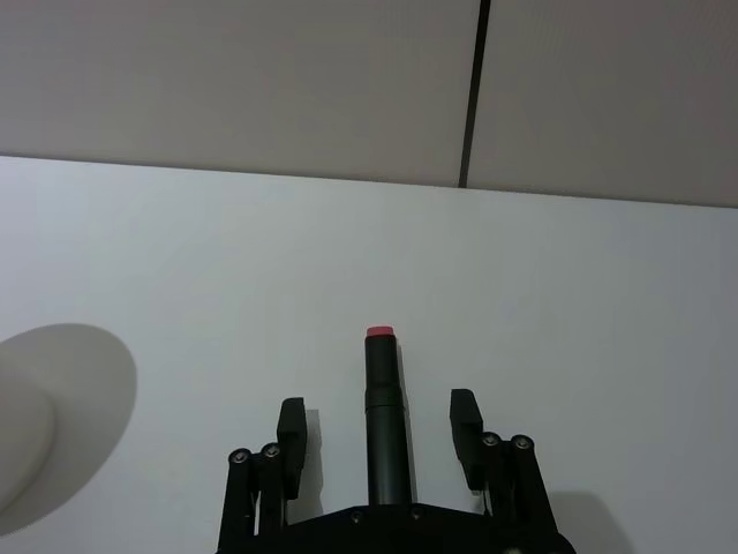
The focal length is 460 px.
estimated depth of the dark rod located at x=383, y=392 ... 16.7 cm.
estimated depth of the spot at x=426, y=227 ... 25.1 cm.
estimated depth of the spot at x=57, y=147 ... 31.8 cm.
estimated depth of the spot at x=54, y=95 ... 28.3 cm.
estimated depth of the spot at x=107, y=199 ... 28.5 cm.
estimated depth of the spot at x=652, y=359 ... 20.4 cm.
